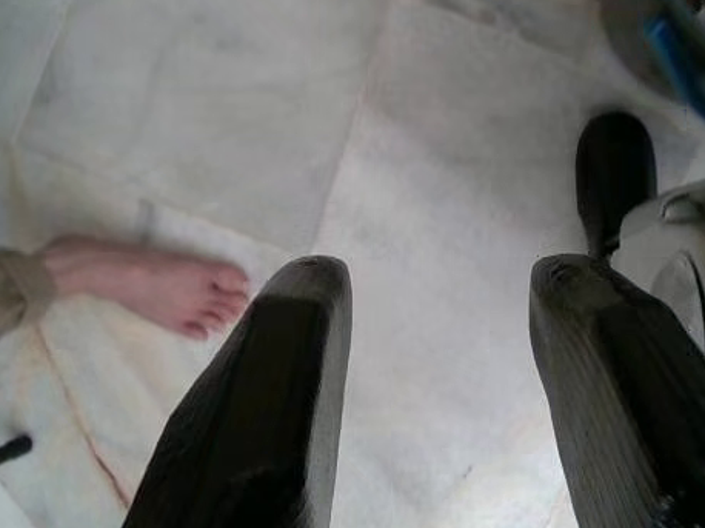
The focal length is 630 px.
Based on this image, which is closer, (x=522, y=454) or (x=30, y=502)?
(x=522, y=454)

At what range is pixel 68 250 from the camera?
69.1cm

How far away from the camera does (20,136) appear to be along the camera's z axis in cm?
76.8

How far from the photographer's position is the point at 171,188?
72.0 centimetres

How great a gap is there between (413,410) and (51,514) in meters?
0.497

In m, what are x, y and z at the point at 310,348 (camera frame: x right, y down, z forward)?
(-0.004, 0.009, 0.069)

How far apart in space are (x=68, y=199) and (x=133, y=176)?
0.297 ft

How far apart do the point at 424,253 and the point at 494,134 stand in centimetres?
14.1

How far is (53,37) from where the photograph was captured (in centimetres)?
73.8

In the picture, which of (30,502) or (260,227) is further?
(30,502)

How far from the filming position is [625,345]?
0.066 meters

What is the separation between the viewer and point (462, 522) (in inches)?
26.71

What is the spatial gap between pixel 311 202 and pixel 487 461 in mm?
329

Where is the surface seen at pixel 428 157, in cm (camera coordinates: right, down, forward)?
(7.9, -10.9, 64.0)

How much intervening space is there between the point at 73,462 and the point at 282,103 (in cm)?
51.4

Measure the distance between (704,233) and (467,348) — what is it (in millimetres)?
408

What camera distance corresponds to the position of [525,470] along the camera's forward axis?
65.1 centimetres

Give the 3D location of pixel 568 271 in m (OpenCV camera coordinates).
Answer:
(0.032, 0.001, 0.090)

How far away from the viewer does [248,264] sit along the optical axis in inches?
27.88

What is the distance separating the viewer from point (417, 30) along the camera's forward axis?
0.623 metres
